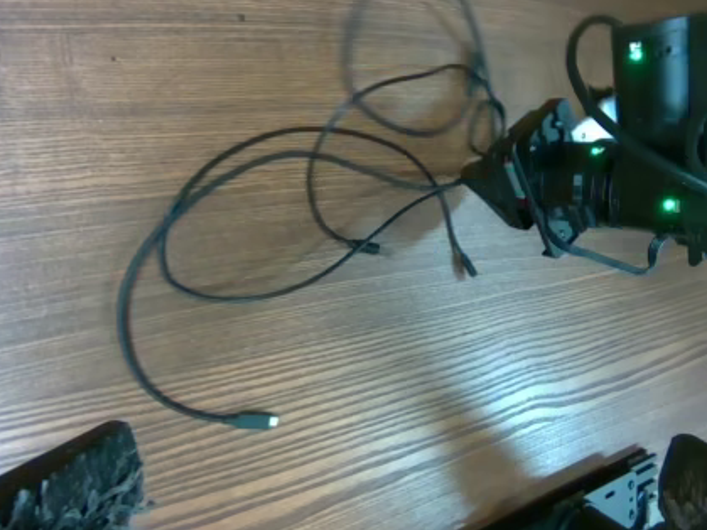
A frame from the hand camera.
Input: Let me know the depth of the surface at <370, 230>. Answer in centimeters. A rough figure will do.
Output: About 44 centimeters
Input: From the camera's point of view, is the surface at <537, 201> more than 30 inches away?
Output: No
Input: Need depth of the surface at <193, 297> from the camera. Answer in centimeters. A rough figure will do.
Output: About 39 centimeters
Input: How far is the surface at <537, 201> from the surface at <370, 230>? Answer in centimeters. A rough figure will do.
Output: About 13 centimeters
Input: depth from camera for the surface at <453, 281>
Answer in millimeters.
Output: About 482 millimeters
